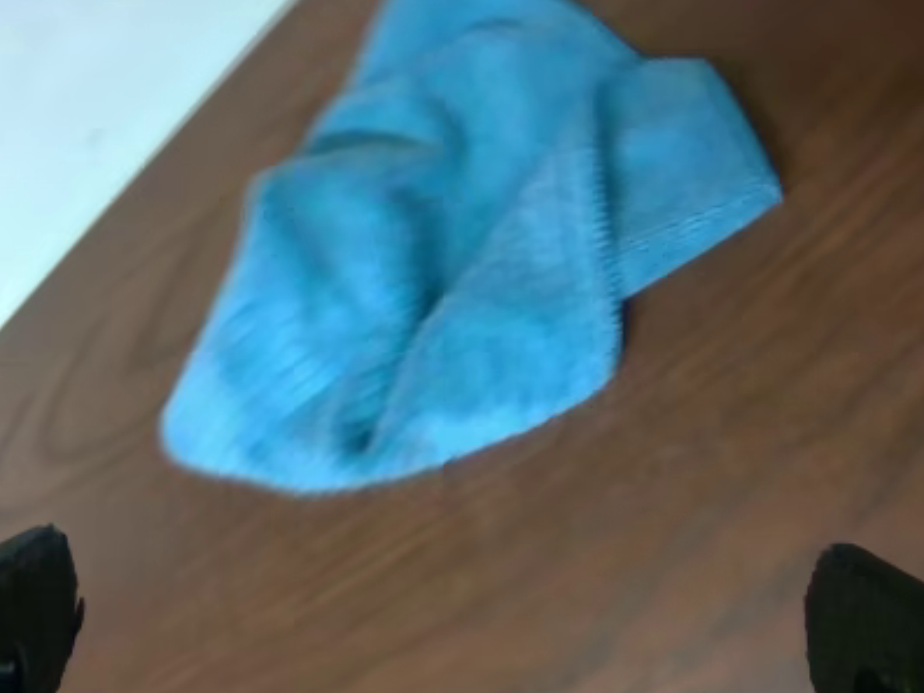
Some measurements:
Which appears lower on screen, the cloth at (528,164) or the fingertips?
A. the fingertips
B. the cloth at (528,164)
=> A.
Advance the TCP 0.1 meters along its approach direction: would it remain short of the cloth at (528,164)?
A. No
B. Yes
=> B.
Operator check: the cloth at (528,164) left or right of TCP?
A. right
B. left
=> A.
